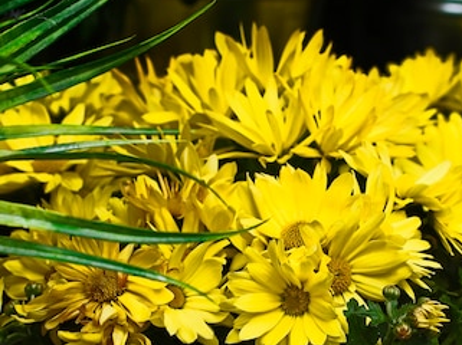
<question>What's the span of the yellow chrysanthemum flower at (100, 289) along its longest direction?</question>
<answer>Maybe 76 millimetres.</answer>
